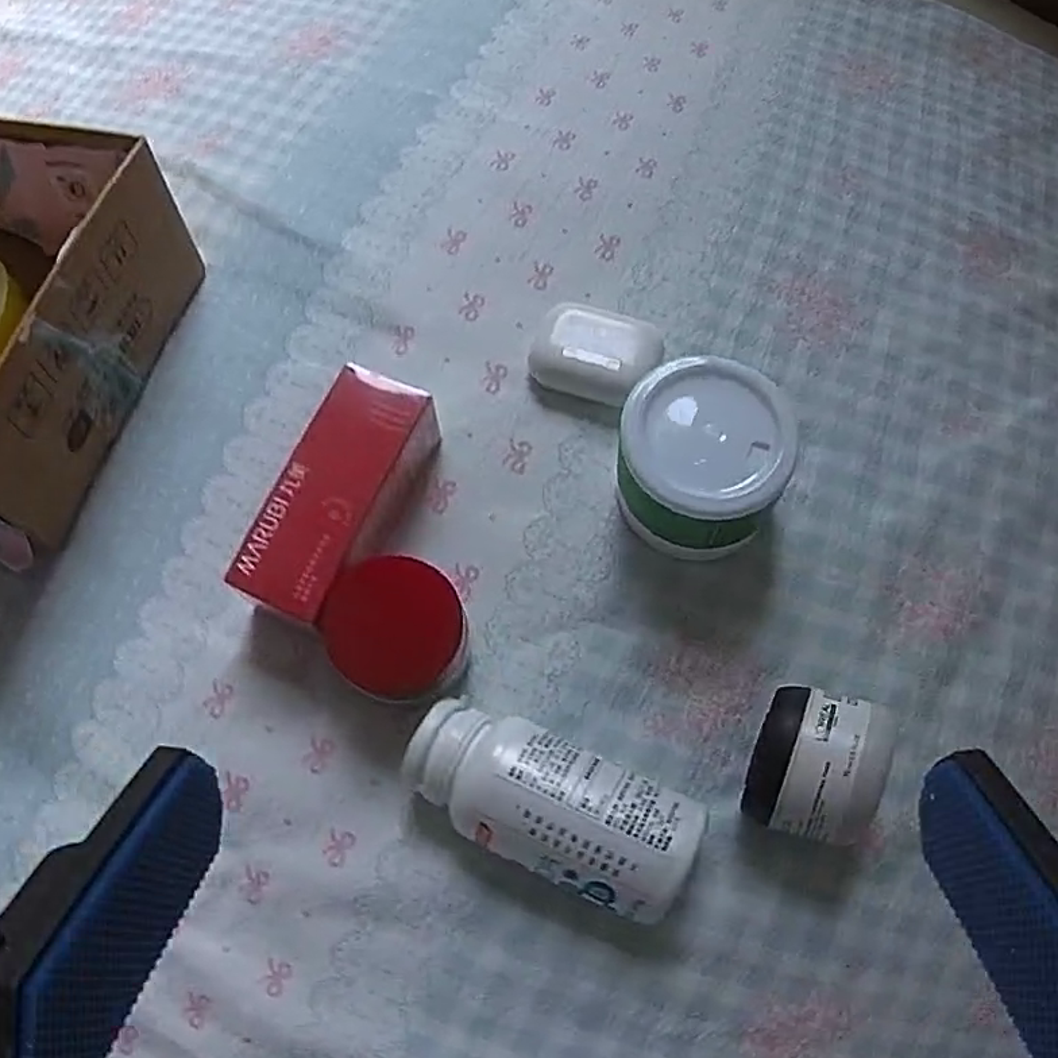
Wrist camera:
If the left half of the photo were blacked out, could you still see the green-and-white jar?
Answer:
Yes.
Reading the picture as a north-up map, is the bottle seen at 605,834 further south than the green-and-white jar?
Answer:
Yes.
